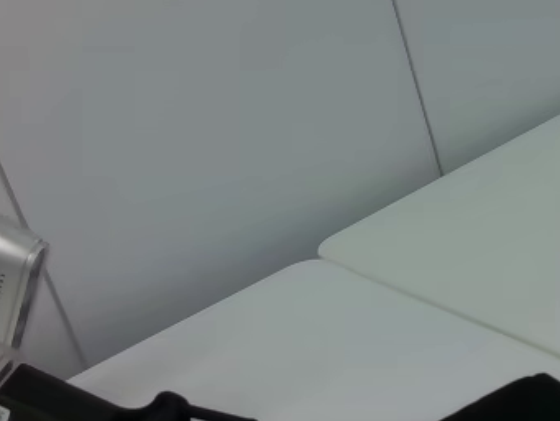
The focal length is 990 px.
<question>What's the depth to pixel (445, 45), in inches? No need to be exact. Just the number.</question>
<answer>38</answer>
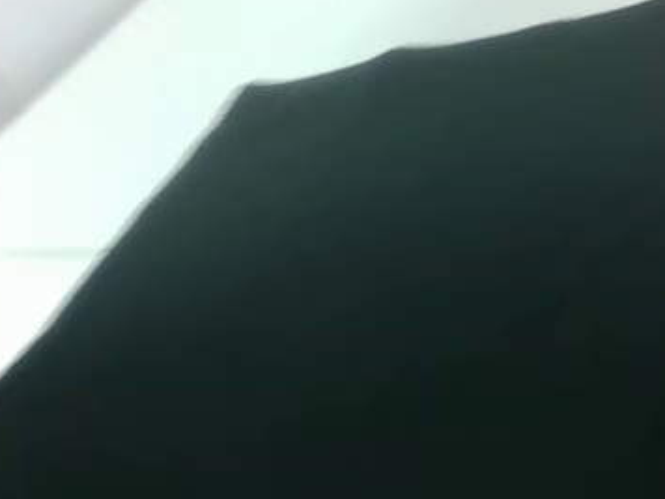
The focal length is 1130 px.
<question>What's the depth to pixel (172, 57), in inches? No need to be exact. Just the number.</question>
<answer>36</answer>
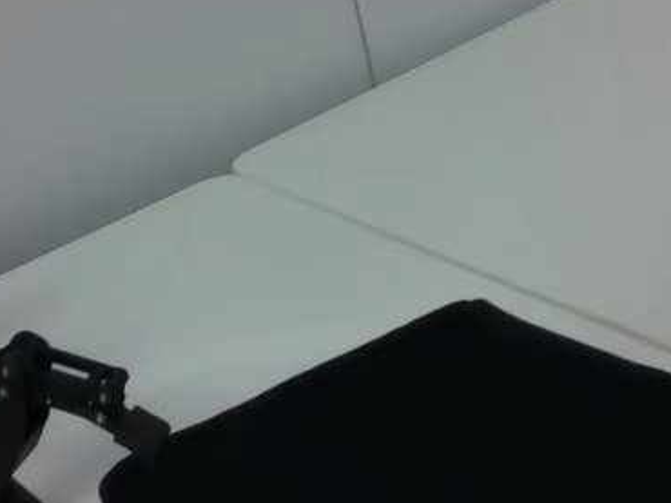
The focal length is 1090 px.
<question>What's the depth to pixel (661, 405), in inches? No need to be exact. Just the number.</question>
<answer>20</answer>
